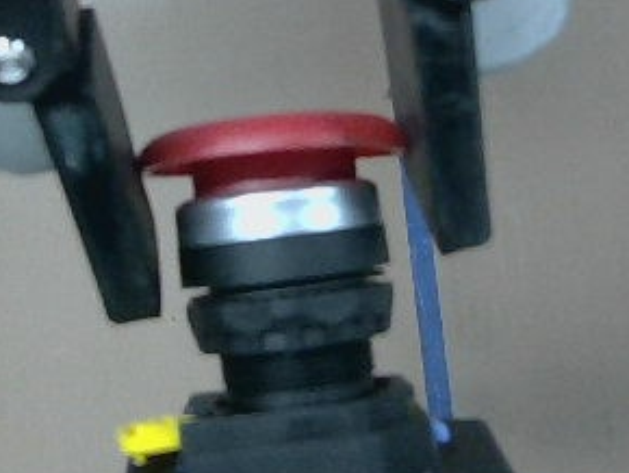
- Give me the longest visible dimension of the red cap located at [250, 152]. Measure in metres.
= 0.035
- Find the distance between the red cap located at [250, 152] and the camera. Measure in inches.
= 5.0
